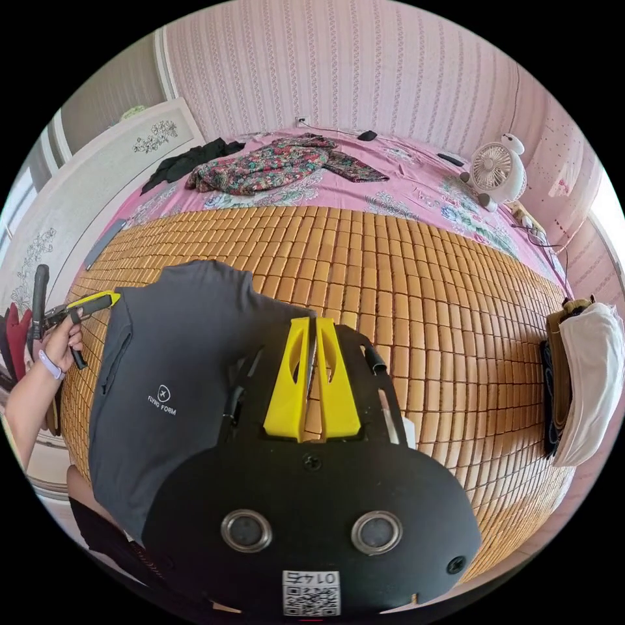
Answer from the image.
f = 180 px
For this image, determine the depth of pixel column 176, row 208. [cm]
33.9 cm.
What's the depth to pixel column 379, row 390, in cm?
7.0 cm.
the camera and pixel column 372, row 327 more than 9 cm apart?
Yes.
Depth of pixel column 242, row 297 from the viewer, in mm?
203 mm.
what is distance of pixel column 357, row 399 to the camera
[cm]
6.7 cm.
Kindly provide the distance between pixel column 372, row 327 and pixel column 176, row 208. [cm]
53.5 cm.
